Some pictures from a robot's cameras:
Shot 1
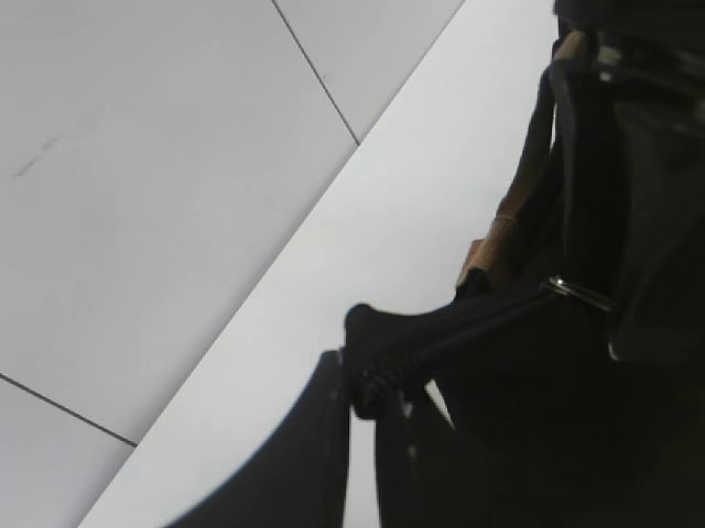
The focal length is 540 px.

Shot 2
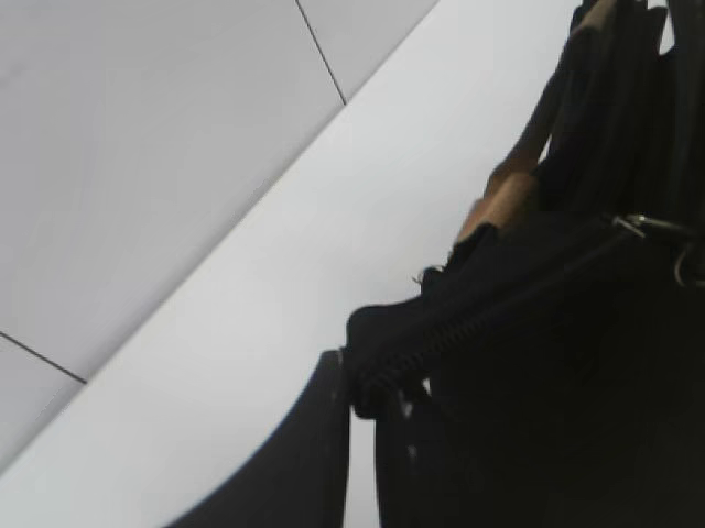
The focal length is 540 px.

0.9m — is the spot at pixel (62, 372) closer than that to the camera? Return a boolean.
true
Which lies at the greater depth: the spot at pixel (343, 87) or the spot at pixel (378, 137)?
spot at pixel (343, 87)
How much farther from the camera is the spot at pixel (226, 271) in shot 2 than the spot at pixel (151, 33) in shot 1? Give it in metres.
0.071
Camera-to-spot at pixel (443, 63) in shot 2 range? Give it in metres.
0.539
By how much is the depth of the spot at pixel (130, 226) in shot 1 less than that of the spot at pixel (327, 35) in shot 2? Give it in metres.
0.105
